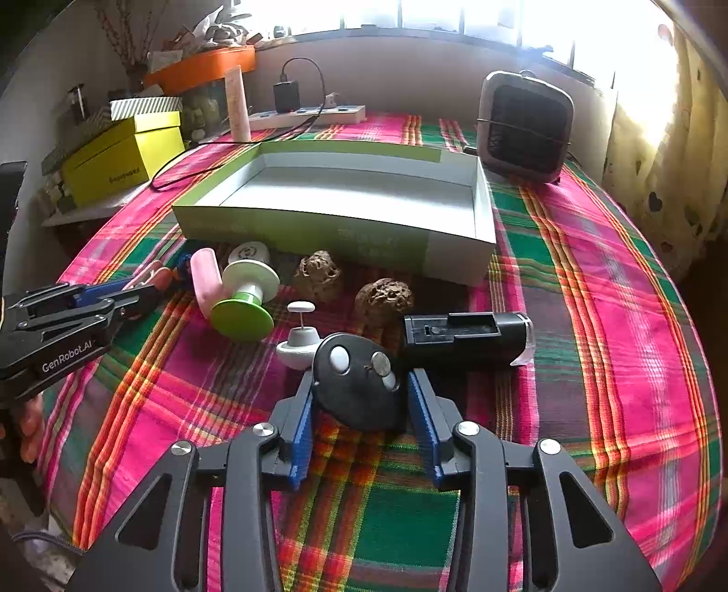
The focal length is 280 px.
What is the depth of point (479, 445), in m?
0.068
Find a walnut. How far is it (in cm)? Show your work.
Pixel: (380, 303)
Edges: (358, 315), (407, 286)
Size in the image = sqrt((407 - 358)^2 + (315 - 286)^2) = 57 px
Actual size: about 2.8 cm
Distance = focal length * actual size / size in the image = 280 * 2.8 / 57 = 13.8 cm
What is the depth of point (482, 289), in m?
0.164
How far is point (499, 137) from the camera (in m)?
0.257
